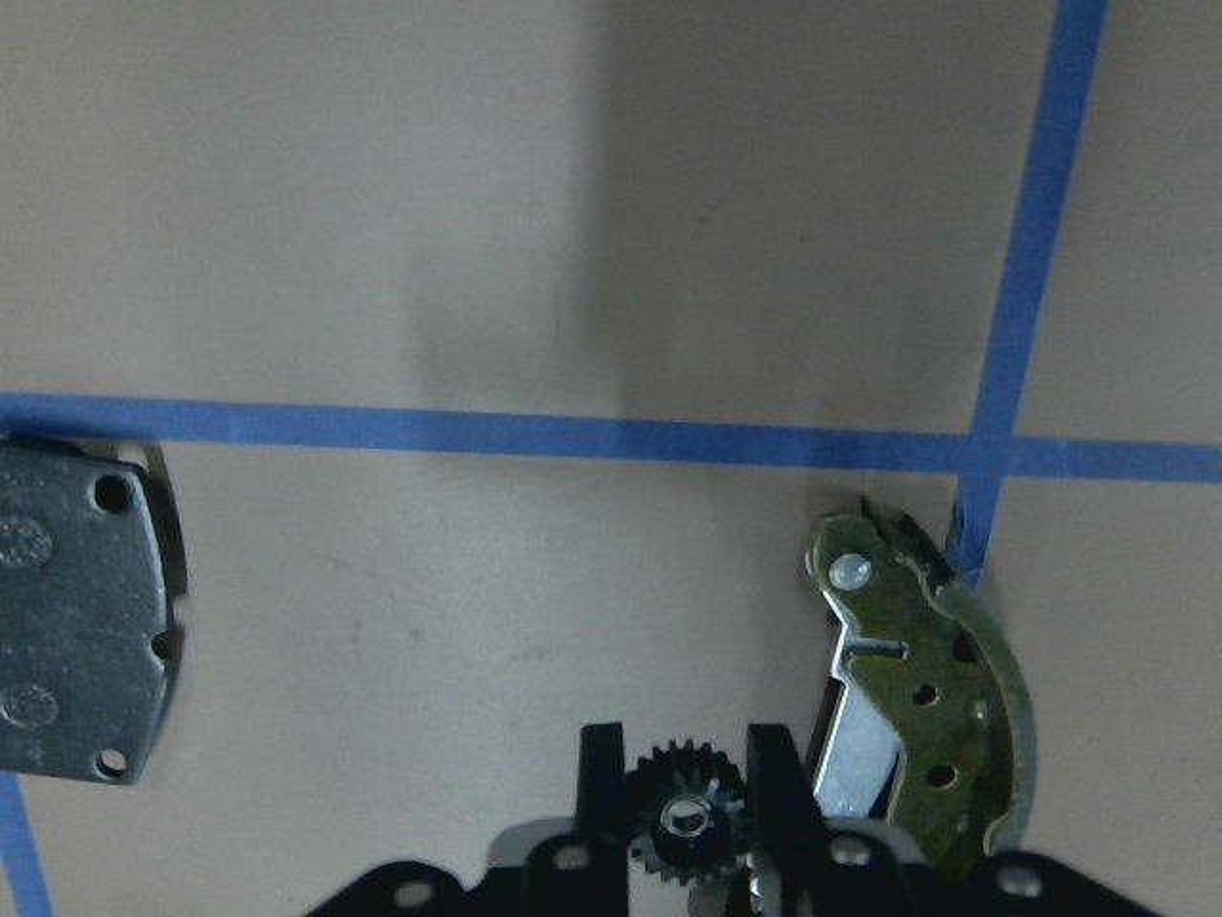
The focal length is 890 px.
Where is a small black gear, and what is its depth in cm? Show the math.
Position in the image: (684, 791)
Edge pixels: (683, 746), (693, 879)
Apparent size = √((693 - 683)² + (879 - 746)²) = 133 px
Physical size ≈ 2.2 cm
Distance from the camera = focal length · physical size / apparent size = 890 · 2.2 / 133 = 14.7 cm
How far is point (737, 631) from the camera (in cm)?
22.2
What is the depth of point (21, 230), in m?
0.18
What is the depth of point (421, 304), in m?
0.19
